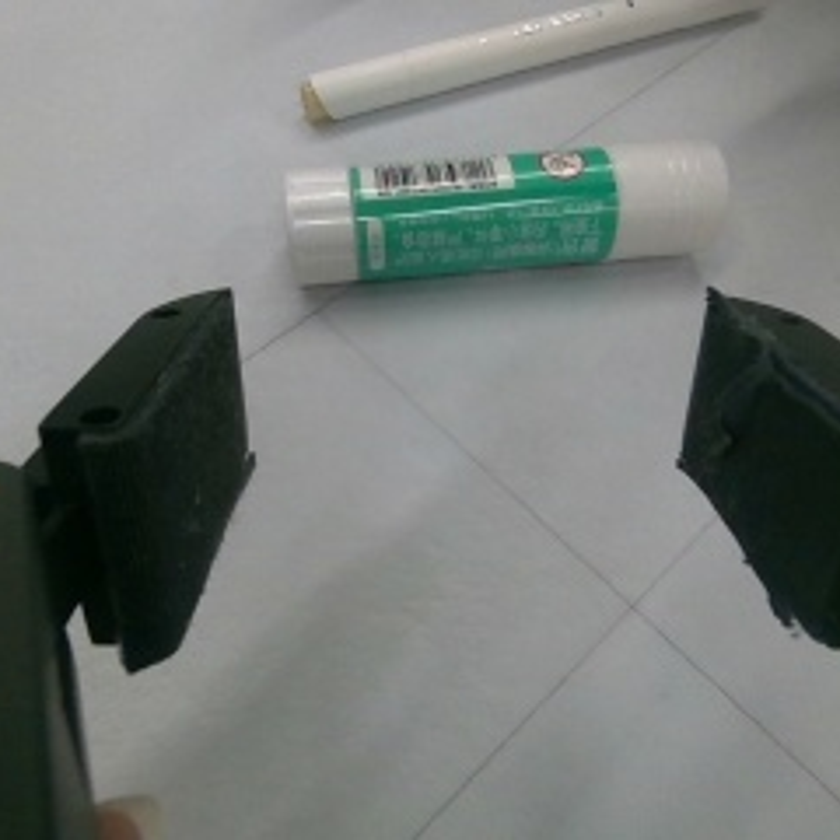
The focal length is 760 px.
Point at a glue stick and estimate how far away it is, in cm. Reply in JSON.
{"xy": [621, 201], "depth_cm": 16.2}
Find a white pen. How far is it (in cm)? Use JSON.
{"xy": [369, 85], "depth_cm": 20.0}
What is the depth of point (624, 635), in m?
0.14
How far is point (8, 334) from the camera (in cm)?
16.8
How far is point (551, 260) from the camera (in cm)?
17.0
